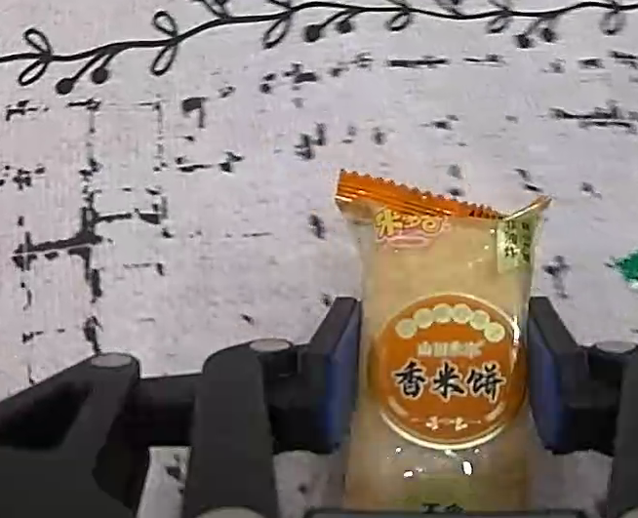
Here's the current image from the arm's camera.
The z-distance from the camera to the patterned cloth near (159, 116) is 19.8 centimetres.
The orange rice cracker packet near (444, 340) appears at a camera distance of 12.9 centimetres.
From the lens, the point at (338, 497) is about 16.2 centimetres away.
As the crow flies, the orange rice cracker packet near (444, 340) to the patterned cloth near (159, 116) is 11.1 centimetres.
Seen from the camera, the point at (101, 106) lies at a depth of 19.8 centimetres.
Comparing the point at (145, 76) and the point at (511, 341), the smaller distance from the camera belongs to the point at (511, 341).
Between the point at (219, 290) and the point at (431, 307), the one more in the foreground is the point at (431, 307).
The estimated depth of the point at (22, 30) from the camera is 20.4 centimetres.
